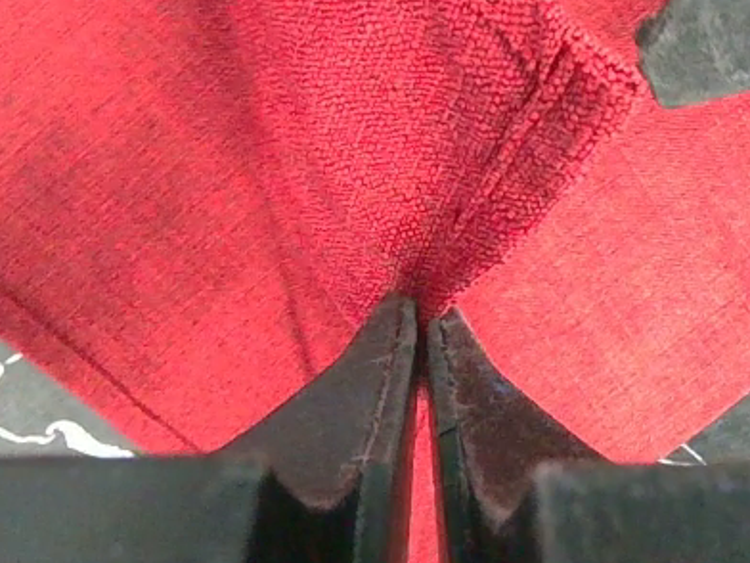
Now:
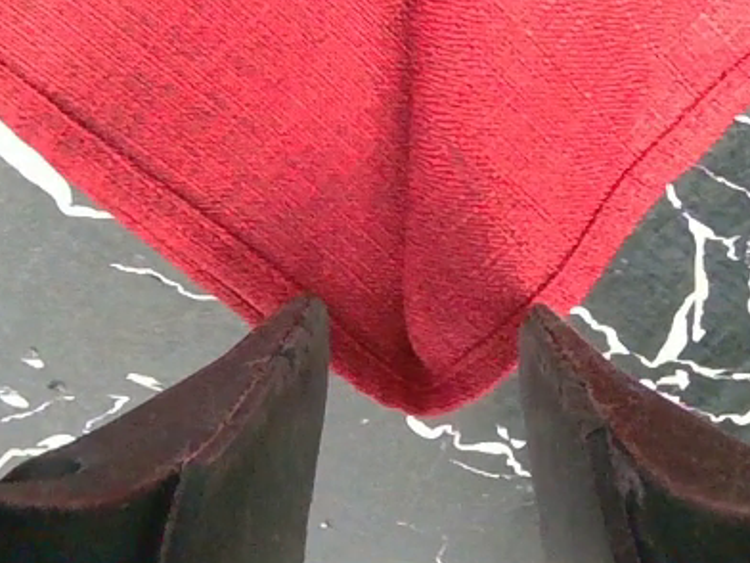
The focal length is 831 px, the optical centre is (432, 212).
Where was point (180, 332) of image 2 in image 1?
out of view
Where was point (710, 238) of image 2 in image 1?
hidden
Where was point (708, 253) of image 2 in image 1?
hidden
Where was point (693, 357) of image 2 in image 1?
out of view
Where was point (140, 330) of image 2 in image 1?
out of view
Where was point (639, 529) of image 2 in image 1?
on the gripper
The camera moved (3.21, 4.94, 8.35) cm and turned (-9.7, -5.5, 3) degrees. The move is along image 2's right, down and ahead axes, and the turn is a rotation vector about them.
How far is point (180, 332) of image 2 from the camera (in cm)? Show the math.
Match in image 1: out of view, so can't triangulate
Depth by eye ≈ 18.0 cm
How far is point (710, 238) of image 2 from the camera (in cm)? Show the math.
Match in image 1: hidden, so can't triangulate
Depth by eye ≈ 19.3 cm
